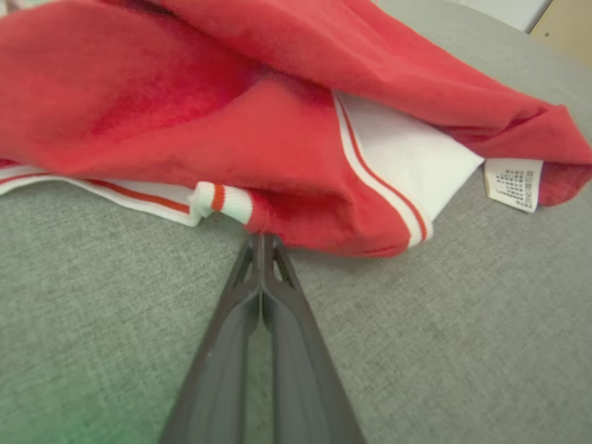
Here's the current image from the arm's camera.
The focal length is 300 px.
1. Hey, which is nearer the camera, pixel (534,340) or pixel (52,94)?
Pixel (52,94).
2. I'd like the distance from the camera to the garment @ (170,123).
9.3 centimetres.
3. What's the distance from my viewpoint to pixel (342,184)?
9.3 centimetres.
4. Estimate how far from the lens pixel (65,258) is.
7.9 centimetres.
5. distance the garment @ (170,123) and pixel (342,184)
5.8 centimetres.
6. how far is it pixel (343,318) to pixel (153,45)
10.1 centimetres.
